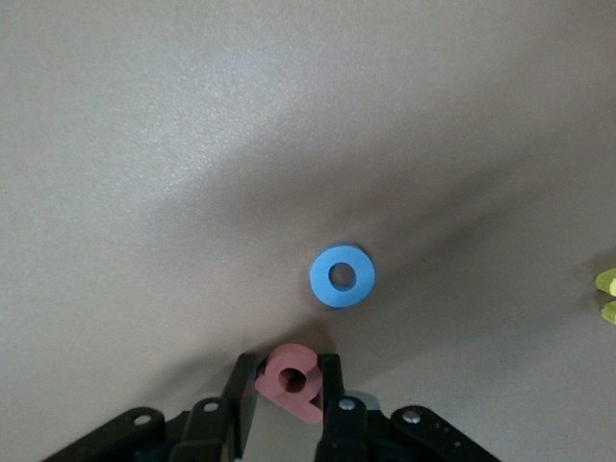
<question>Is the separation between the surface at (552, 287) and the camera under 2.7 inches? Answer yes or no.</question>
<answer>No</answer>
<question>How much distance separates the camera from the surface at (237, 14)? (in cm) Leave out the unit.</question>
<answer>12.9</answer>
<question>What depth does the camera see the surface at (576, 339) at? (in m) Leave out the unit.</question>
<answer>0.160</answer>
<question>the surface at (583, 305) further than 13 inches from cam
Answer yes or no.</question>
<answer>No</answer>
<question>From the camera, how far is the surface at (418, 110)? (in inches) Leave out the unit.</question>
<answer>5.4</answer>
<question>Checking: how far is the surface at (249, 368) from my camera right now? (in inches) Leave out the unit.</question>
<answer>5.8</answer>
